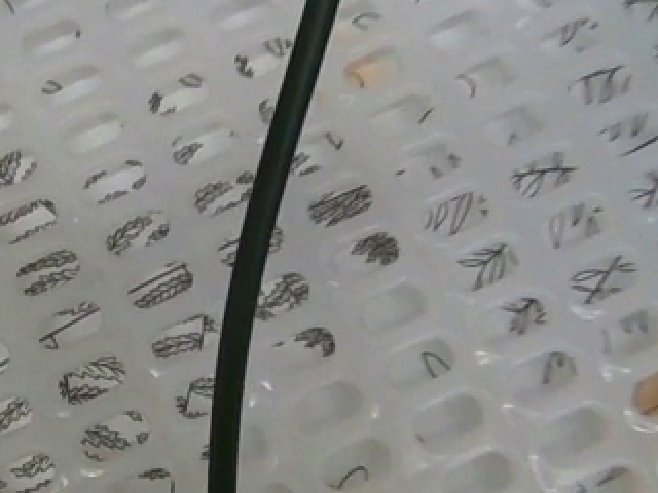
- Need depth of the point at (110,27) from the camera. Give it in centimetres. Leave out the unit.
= 13.4
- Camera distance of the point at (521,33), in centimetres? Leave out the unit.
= 14.0
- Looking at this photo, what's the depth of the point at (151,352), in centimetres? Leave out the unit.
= 12.1
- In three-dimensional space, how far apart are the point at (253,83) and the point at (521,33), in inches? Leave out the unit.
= 1.8
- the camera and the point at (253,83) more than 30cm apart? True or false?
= False
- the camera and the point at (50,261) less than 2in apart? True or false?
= False
